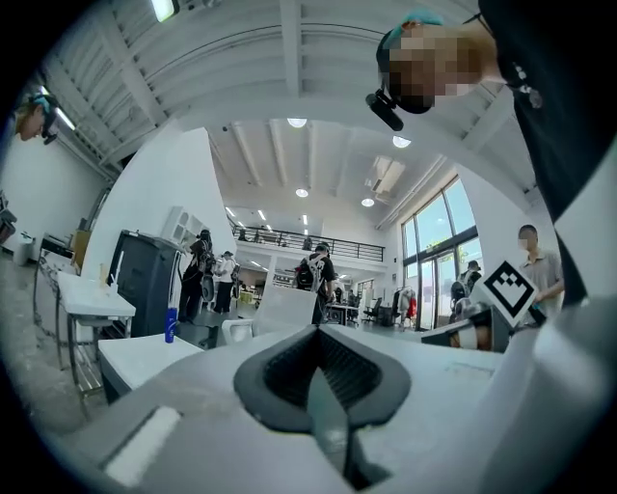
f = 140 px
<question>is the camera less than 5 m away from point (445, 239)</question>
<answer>yes</answer>
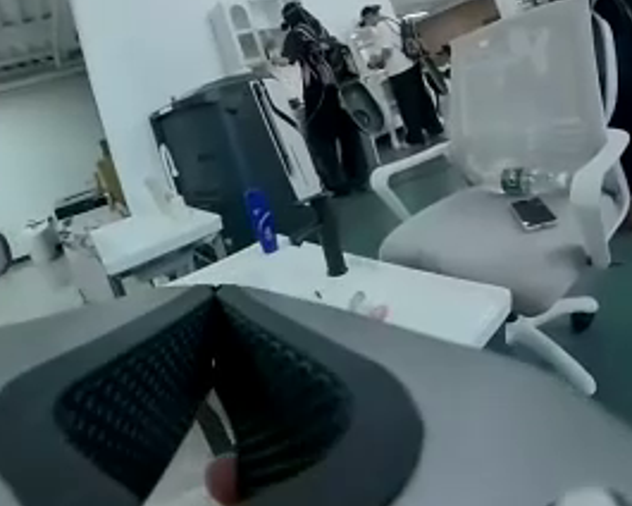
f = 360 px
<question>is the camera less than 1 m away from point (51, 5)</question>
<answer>no</answer>
